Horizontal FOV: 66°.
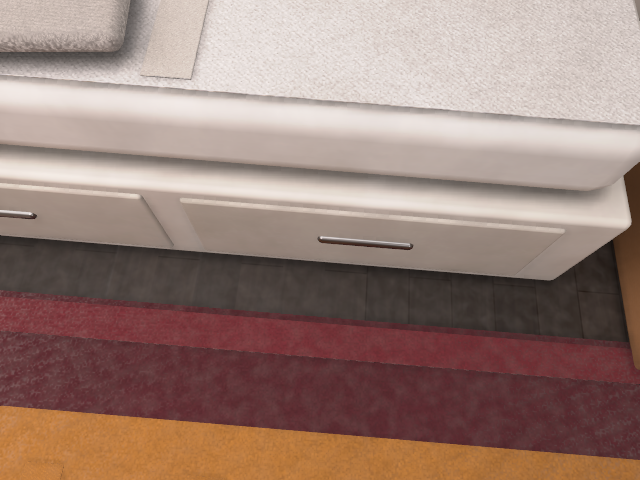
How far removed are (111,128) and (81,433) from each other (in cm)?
83.1

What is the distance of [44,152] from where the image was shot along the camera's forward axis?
1189 millimetres

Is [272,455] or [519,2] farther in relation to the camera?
[272,455]

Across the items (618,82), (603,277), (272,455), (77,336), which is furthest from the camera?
(603,277)

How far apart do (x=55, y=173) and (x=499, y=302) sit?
1.267 m

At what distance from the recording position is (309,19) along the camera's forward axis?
1.021 meters

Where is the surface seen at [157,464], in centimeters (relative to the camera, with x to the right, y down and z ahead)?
(-42.7, 59.0, 130.1)

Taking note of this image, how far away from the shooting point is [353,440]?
1.335 metres

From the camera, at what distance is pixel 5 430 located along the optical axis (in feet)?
4.345

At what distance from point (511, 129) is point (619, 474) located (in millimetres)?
1004

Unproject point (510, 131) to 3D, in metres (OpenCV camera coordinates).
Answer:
(0.373, -0.212, 0.969)

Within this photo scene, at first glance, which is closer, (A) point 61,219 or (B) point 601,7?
(B) point 601,7

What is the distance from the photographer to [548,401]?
1.390 m

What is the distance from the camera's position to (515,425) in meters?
1.363

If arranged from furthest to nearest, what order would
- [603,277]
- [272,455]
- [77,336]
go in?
[603,277] → [77,336] → [272,455]

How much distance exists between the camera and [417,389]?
4.573 ft

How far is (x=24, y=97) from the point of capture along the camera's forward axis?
981 mm

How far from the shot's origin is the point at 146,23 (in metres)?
1.006

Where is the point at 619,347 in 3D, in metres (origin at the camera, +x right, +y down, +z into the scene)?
(0.879, 0.316, 1.454)

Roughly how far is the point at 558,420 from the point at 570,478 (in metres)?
0.145

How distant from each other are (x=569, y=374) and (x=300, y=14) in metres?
1.201

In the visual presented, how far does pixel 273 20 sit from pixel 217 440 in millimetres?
1051
